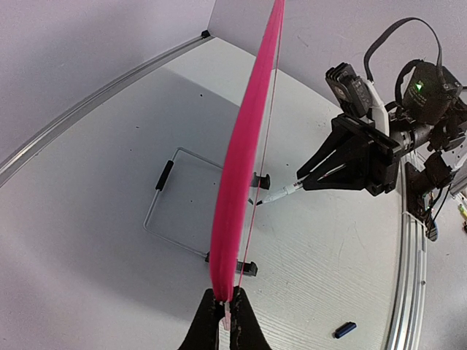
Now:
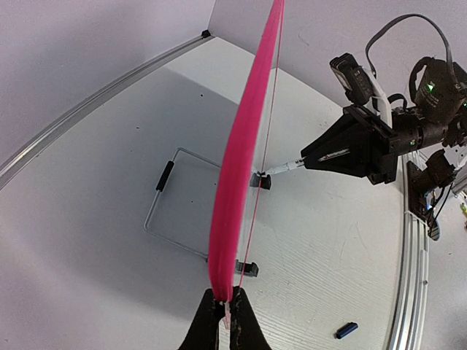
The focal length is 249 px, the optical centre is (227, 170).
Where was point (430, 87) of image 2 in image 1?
moved
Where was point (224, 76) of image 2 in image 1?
[223, 77]
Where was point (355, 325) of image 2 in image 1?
[354, 325]
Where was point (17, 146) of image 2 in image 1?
[16, 145]
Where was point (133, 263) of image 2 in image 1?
[132, 262]
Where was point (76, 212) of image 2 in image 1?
[76, 211]
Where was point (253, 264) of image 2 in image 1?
[252, 263]
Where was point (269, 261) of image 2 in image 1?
[268, 261]
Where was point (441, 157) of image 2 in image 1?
[439, 158]
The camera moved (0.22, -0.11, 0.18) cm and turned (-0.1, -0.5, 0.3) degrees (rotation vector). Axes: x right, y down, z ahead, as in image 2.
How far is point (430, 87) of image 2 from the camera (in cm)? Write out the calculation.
In image 1: it moved, so can't triangulate
Depth by eye ~ 20.6 cm
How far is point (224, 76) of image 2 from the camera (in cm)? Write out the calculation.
In image 1: (223, 77)
Lens distortion: too large to triangulate
Depth by eye ~ 59.5 cm
